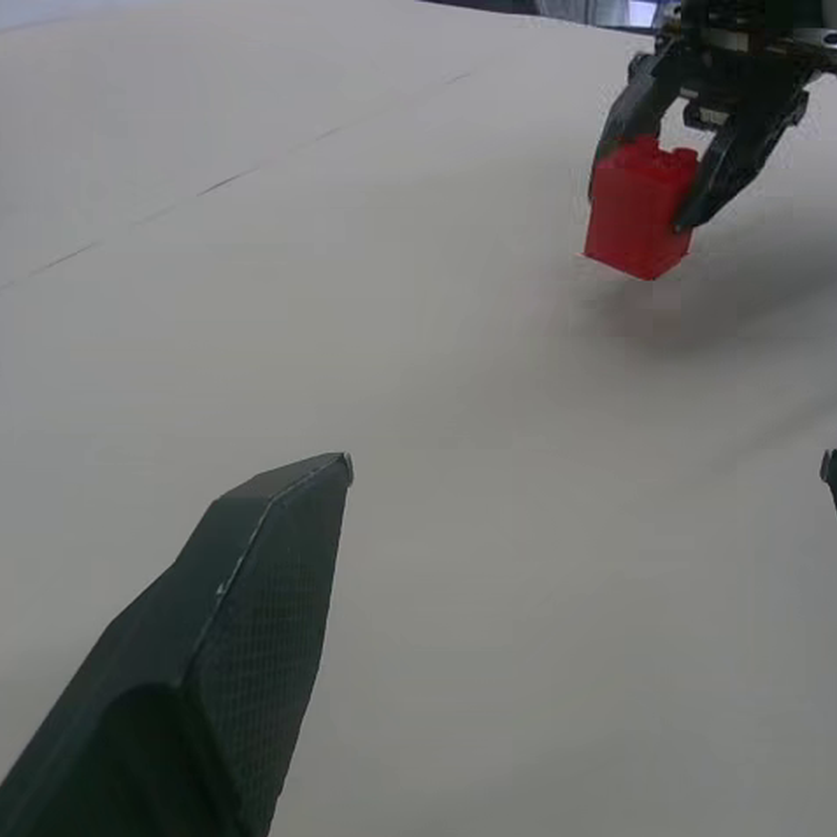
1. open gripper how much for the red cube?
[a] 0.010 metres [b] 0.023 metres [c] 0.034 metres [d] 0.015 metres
c
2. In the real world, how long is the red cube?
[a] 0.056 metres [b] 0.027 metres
a
